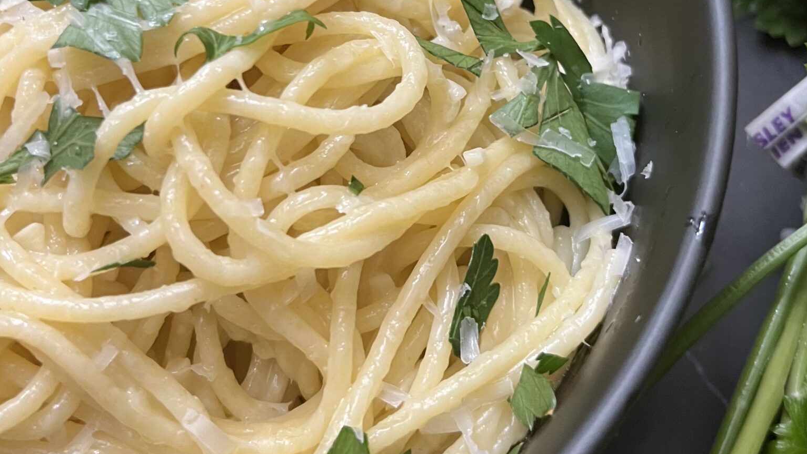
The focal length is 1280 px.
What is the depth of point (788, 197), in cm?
29.9
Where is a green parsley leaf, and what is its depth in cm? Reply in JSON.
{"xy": [245, 40], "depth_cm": 22.7}
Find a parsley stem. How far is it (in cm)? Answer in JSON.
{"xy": [743, 389], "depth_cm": 25.2}
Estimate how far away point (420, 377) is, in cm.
23.0
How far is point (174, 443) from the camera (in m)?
0.221
